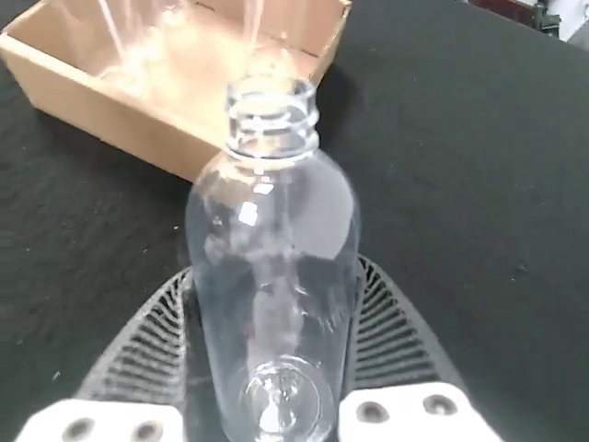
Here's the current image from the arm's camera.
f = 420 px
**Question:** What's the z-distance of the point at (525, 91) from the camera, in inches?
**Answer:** 12.7 inches.

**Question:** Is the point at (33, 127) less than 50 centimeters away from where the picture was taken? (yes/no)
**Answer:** Yes.

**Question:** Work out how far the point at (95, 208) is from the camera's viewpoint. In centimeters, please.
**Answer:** 23.9 centimeters.

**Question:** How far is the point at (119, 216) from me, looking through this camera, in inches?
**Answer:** 9.4 inches.

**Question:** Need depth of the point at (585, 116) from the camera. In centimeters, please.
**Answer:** 31.7 centimeters.

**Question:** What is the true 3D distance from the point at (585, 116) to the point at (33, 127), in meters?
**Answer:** 0.388 meters.

